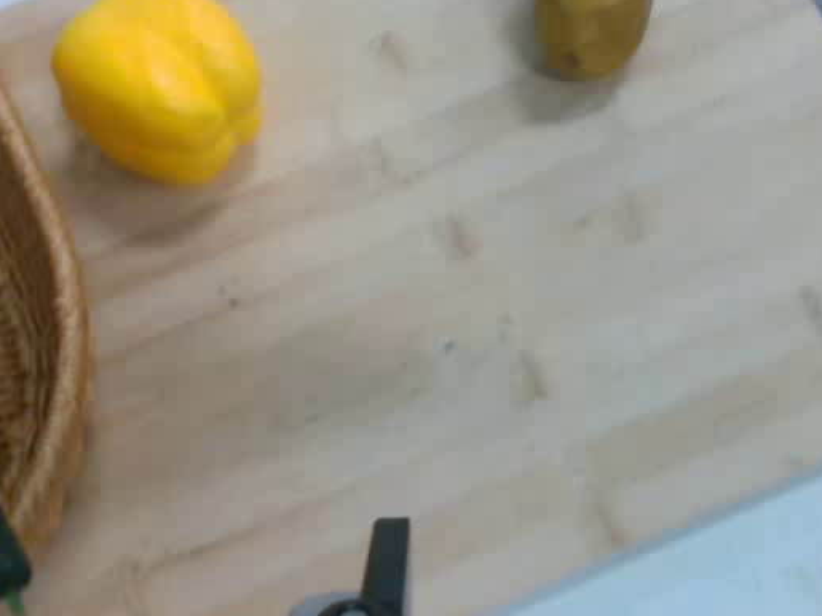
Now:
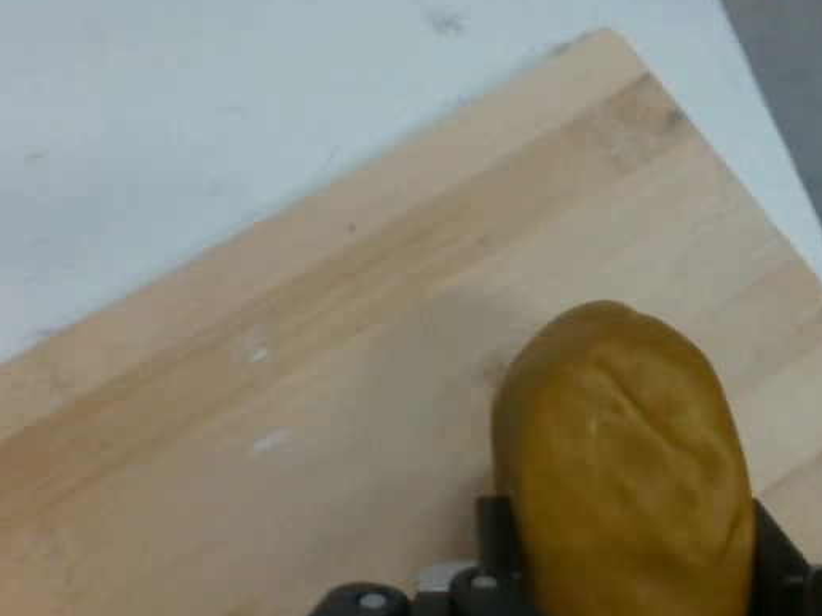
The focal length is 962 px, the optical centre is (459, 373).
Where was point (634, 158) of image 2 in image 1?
out of view
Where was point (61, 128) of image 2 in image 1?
out of view
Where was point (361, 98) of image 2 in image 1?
out of view
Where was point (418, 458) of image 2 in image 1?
out of view
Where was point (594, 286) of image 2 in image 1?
out of view
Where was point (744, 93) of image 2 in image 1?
out of view
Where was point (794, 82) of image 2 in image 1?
out of view
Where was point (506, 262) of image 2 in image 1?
out of view
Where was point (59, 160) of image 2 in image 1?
out of view
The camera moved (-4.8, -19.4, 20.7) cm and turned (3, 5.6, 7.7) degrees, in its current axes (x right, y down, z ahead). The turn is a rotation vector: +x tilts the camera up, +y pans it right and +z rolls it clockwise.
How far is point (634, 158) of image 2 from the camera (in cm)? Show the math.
Same point in image 1: out of view, so can't triangulate
Depth by eye ≈ 29.5 cm
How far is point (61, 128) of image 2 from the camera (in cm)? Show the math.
Same point in image 1: out of view, so can't triangulate
Depth by eye ≈ 29.3 cm
